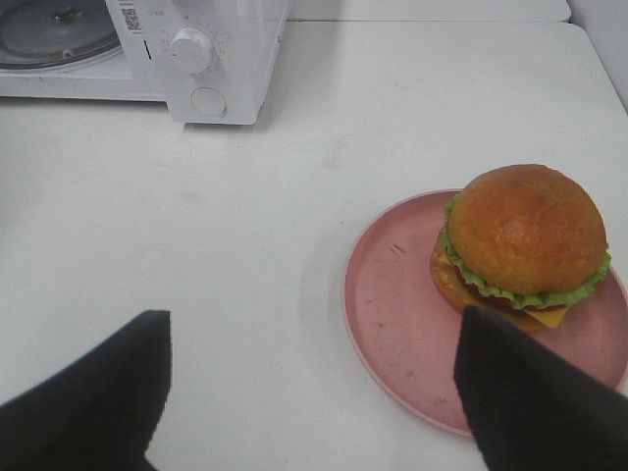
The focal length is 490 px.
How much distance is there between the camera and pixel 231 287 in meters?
0.42

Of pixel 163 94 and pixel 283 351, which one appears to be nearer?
pixel 283 351

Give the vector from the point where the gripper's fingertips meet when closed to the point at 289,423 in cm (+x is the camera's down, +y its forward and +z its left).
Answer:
(11.4, 22.6, 1.7)

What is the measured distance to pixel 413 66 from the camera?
606 mm

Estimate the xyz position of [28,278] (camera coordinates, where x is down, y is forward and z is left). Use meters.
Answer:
(0.054, 0.432, 0.249)

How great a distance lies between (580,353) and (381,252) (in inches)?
6.50

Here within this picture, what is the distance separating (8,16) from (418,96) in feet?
1.72

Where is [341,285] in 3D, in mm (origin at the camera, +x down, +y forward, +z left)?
(54, 383, -22)

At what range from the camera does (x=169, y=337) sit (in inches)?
4.70

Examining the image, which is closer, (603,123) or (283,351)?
(283,351)

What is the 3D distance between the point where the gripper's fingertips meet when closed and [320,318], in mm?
280

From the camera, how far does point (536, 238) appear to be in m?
0.31

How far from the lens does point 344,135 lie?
53.2 centimetres

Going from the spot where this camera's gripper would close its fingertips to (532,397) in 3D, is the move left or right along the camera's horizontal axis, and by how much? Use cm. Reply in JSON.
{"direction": "right", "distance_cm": 3.8}

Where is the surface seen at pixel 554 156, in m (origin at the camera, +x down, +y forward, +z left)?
(-0.061, 0.502, -0.244)

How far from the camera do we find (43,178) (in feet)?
1.68

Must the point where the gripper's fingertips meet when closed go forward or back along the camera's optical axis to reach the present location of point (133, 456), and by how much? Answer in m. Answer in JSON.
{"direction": "back", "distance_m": 0.024}

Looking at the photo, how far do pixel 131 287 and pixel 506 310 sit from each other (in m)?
0.30

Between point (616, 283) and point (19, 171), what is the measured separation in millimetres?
563

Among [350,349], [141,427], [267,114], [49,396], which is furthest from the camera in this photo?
[267,114]

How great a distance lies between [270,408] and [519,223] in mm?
215

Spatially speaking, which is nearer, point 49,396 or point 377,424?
point 49,396

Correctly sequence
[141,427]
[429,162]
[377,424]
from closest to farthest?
[141,427], [377,424], [429,162]

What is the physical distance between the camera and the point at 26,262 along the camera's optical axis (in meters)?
0.44

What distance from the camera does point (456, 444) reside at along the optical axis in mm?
334

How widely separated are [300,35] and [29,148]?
35.7 cm

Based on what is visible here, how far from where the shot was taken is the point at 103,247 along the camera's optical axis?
1.475 ft
